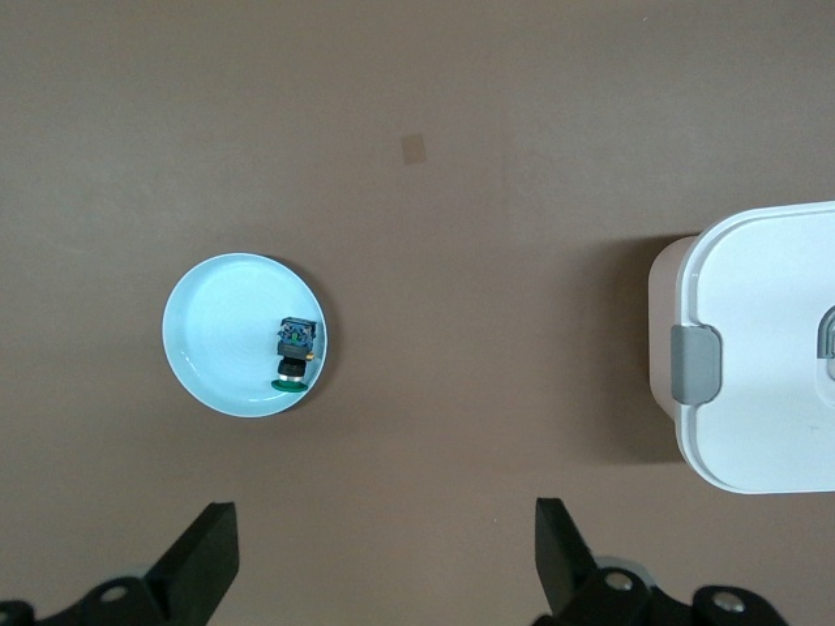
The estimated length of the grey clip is 6.8 centimetres.
